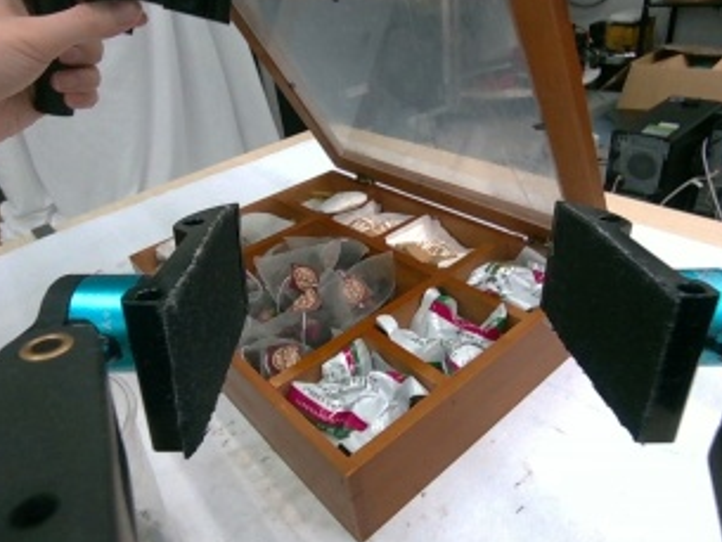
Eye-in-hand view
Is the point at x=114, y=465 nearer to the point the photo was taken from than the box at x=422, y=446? Yes
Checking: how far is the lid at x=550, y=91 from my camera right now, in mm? About 232 millimeters from the camera.
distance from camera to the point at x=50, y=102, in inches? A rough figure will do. It's about 13 inches away.
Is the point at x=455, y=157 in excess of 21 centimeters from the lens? Yes
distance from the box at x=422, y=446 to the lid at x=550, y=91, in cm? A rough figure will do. Approximately 17 centimeters.
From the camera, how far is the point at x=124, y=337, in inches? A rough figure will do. About 3 inches.
